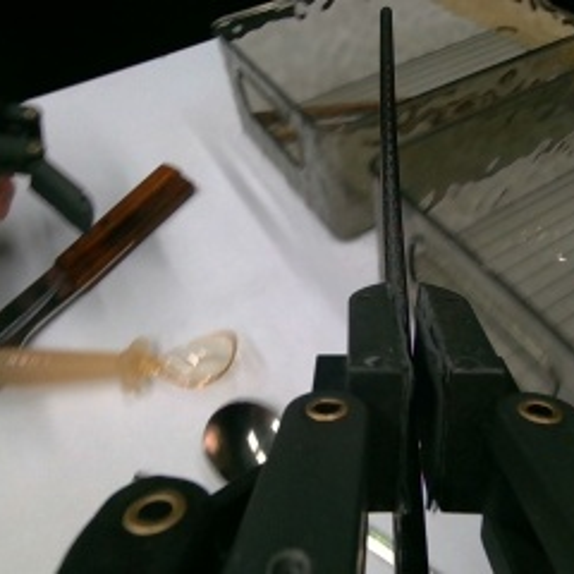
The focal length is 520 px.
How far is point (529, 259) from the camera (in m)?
0.280
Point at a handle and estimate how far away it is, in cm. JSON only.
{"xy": [156, 197], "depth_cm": 33.0}
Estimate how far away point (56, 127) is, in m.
0.407
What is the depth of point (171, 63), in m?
0.460
